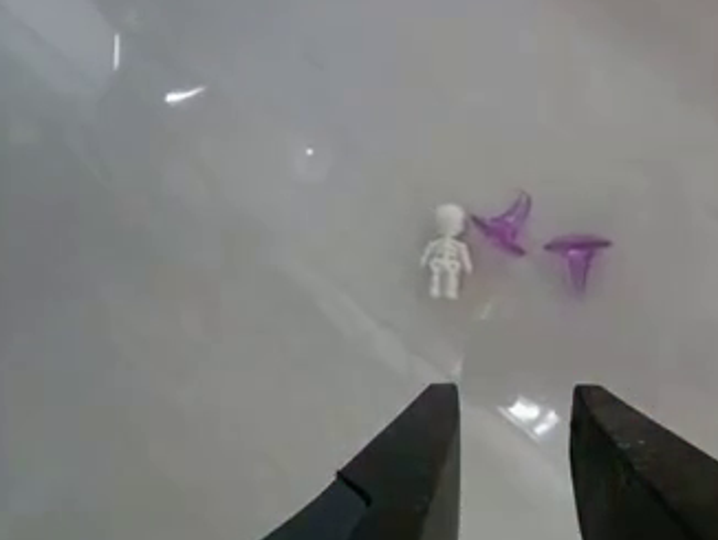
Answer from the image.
1. how far is the small skeleton at <448, 250> in front of gripper along the direction its pointing
16.5 cm
2. What lateral correction lines the TCP up with the small skeleton at <448, 250>?
1.7 cm to the left
